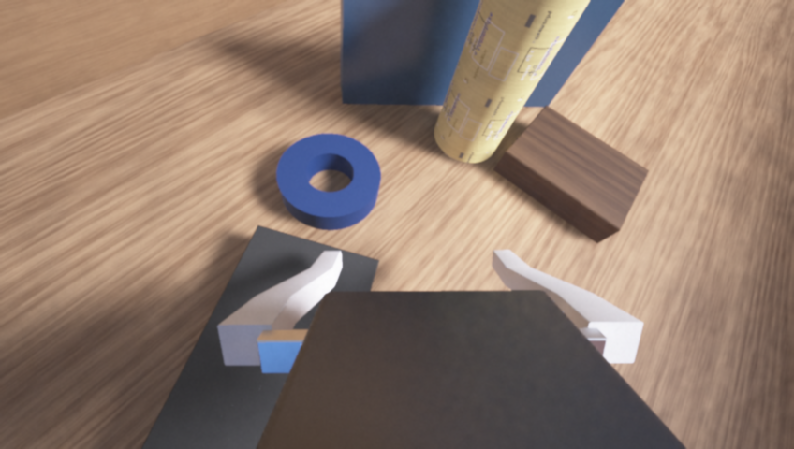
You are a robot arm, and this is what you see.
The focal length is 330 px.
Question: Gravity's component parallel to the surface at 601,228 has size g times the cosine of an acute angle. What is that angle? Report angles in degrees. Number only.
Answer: 0

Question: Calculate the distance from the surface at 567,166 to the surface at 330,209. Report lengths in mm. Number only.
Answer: 182

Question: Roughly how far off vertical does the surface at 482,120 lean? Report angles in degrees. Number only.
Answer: 0

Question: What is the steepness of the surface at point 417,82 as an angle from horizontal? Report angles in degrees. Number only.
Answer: 90

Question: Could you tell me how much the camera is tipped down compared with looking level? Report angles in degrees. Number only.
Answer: 61

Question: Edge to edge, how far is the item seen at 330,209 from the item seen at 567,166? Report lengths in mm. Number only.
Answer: 97

